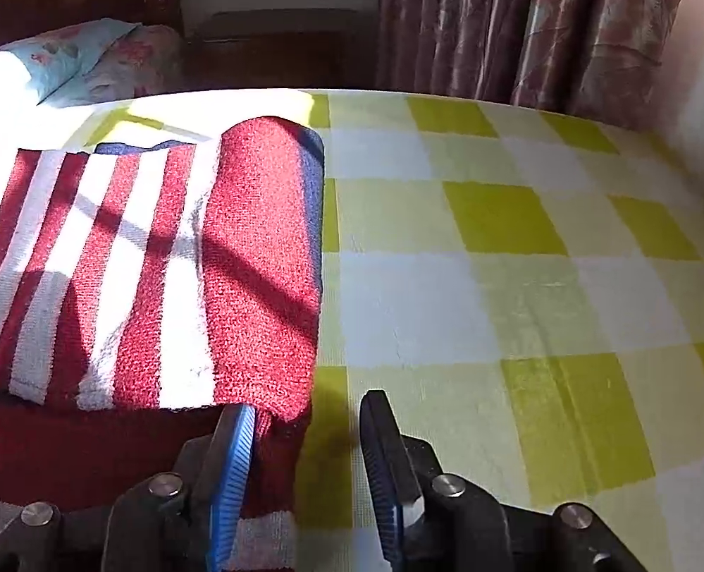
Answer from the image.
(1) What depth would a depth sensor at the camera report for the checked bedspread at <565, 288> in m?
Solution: Approx. 0.170 m
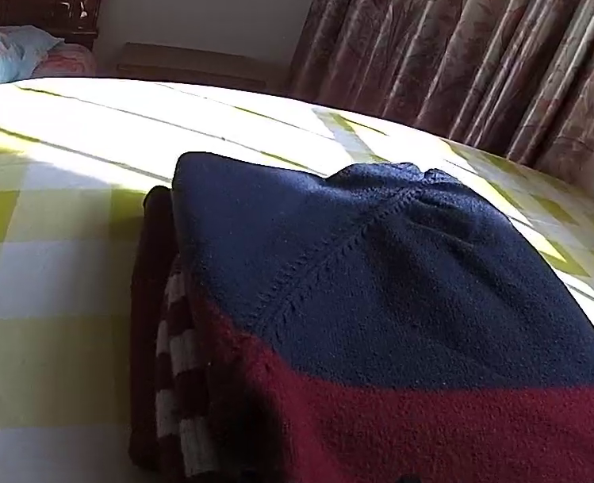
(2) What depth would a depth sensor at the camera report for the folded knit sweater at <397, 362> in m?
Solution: Approx. 0.156 m
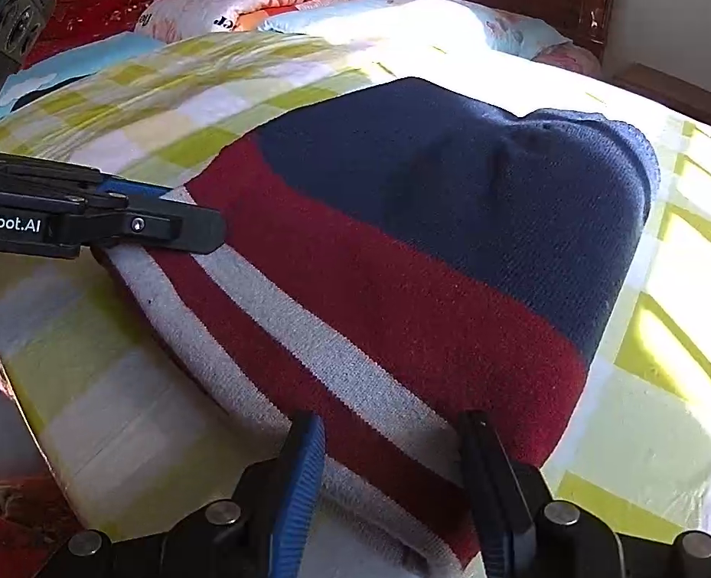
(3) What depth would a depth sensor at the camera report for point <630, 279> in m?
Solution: Approx. 0.207 m
